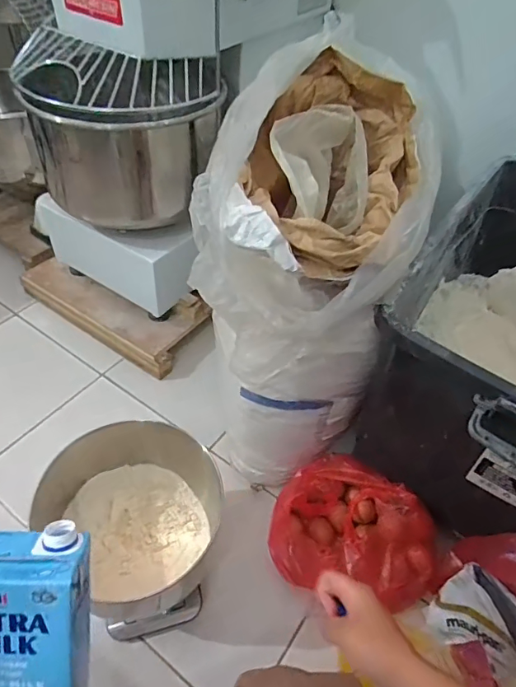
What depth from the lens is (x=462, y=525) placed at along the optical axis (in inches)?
29.60

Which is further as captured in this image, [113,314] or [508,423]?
[113,314]

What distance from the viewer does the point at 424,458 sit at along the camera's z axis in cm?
72.2

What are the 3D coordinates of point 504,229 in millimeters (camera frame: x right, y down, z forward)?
(523, -243, 997)

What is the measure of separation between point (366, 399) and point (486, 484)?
0.205 metres

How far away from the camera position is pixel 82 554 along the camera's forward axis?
0.350 meters

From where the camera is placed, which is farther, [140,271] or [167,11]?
[140,271]

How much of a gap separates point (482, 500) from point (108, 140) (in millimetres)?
850

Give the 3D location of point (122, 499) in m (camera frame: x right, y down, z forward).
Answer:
(-0.206, 0.238, 0.714)

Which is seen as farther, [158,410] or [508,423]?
[158,410]

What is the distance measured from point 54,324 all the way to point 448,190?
1.000 m

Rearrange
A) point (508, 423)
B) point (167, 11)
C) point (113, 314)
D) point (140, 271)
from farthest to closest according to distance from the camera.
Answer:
point (113, 314) > point (140, 271) > point (167, 11) > point (508, 423)

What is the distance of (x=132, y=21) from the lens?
0.728m

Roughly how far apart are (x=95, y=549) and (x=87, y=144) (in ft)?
2.214

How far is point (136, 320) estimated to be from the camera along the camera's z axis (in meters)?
1.040

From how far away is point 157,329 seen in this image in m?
1.036

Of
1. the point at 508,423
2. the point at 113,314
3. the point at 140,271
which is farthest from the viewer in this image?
the point at 113,314

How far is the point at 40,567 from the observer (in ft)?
1.089

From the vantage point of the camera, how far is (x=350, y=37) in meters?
0.876

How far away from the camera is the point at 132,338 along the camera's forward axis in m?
1.020

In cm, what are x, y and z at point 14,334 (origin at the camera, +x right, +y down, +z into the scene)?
(-56.2, -2.0, 108.1)

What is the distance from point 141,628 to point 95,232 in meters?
0.717

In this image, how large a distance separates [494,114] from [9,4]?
104.6cm
